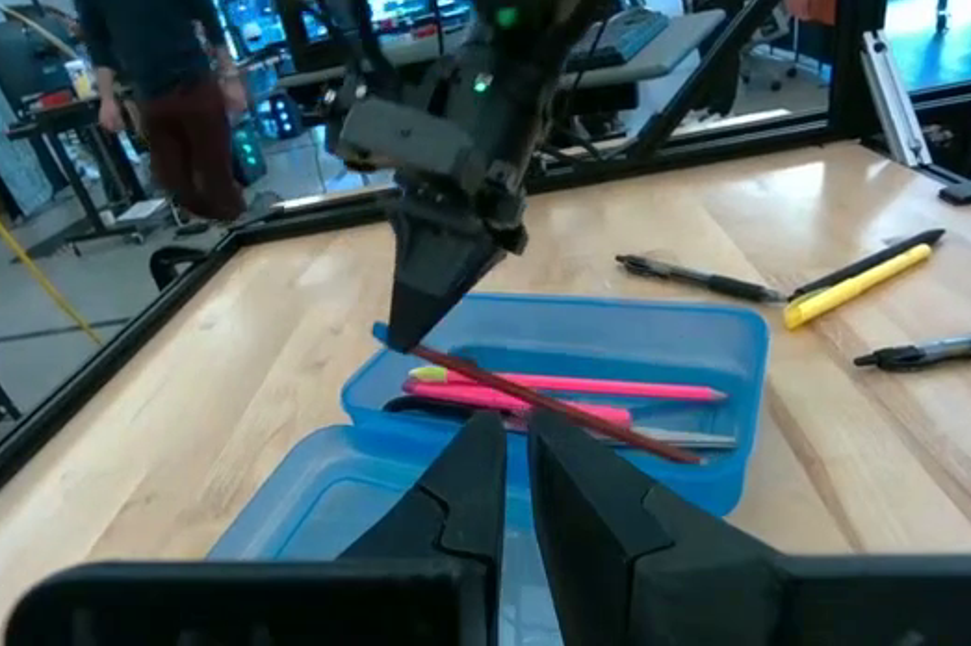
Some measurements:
### If a robot used the pink pencil at [593, 387]'s position as its estimate of where the black pen at [903, 359] is, which way would that estimate be off in the image, left or right?
Left.

### To list the black pen at [903, 359] ahead of the pink pencil at [593, 387] when naming things across the image from one edge to the other, which edge, right or left, do you begin at?
Right.

